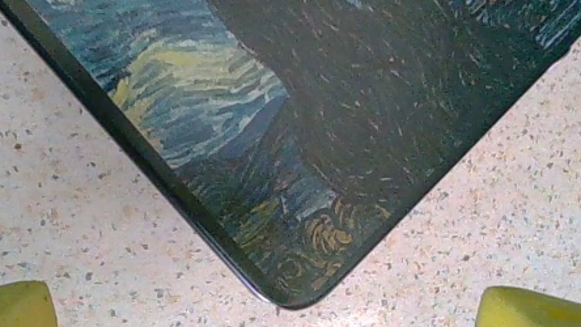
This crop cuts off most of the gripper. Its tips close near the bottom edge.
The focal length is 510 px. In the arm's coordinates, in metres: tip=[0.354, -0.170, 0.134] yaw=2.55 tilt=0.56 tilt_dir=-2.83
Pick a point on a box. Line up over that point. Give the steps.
Box: at (296, 60)
Spot straight below the gripper: (212, 257)
Gap right in the image: about 0.023 m
Gap up in the image: about 0.049 m
Image right, in the arm's axes = (cos(yaw), sin(yaw)) = (cos(2.55), sin(2.55)) = (-0.830, 0.558)
Image up, in the arm's axes = (-sin(yaw), cos(yaw)) = (-0.558, -0.830)
Move = gap right * image right + gap up * image up = 0.023 * (-0.830, 0.558) + 0.049 * (-0.558, -0.830) = (-0.046, -0.028) m
Target = tip + move = (0.354, -0.170) + (-0.046, -0.028) = (0.308, -0.198) m
Distance to move = sqrt((-0.046)^2 + (-0.028)^2) = 0.054 m
Lined up to begin with (within 0.02 m)? 0.054 >= 0.02, so no
